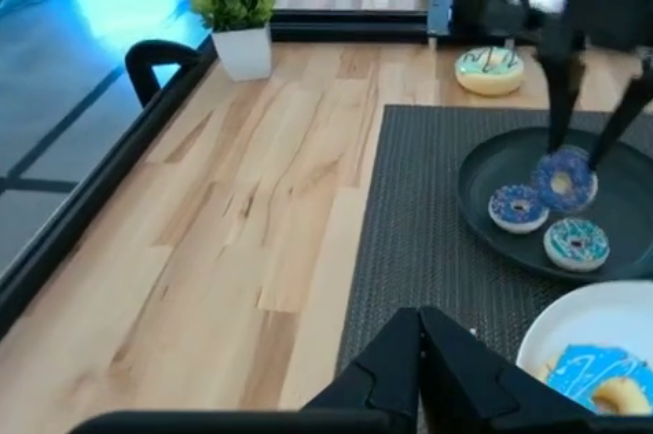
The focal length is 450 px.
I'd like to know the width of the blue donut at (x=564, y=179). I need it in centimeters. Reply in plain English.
The breadth of the blue donut at (x=564, y=179) is about 4 cm.
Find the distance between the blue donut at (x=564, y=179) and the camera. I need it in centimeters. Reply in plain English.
Looking through the camera, the blue donut at (x=564, y=179) is about 33 cm away.
